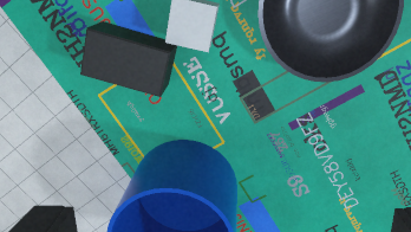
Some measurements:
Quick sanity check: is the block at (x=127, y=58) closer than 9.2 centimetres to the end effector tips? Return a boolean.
False
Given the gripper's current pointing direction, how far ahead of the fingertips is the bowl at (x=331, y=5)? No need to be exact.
23 centimetres
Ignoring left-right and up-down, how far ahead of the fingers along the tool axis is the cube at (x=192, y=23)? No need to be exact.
21 centimetres
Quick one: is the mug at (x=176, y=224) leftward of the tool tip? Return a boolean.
True
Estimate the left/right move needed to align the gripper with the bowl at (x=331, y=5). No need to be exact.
7 centimetres to the right
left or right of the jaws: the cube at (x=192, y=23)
Left
